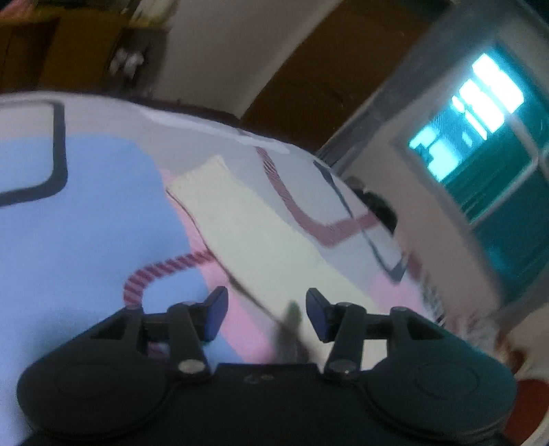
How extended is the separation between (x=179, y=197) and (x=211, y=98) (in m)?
2.31

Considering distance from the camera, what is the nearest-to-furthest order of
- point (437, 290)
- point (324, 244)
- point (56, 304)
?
point (56, 304) < point (324, 244) < point (437, 290)

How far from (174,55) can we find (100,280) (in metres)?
2.01

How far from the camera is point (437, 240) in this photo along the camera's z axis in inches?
62.27

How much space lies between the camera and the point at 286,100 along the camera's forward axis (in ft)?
6.53

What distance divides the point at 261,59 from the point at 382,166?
1.43 meters

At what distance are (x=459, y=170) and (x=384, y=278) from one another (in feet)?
5.78

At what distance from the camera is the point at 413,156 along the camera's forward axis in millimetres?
1590

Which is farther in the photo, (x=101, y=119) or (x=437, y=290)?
(x=437, y=290)

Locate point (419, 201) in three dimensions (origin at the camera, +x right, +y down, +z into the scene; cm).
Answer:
(109.0, -23.1, 162.0)

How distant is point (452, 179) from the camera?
151.9 cm

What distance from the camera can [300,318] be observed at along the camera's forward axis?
18.3cm

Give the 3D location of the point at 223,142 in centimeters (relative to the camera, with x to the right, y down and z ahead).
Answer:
(-4.6, -9.2, 24.7)

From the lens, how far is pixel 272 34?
5.592 feet

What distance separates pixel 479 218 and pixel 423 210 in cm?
47.7

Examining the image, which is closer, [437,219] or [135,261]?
[135,261]

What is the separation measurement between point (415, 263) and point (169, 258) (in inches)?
70.50

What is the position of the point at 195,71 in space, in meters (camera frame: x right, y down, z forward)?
(-0.597, -1.311, 1.710)

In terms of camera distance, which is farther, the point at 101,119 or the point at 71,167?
the point at 101,119

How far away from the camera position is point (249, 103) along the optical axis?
2212 mm

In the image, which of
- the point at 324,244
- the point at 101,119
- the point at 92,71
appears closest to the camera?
the point at 101,119

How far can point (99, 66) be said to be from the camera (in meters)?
0.87

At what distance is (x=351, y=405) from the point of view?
47 millimetres
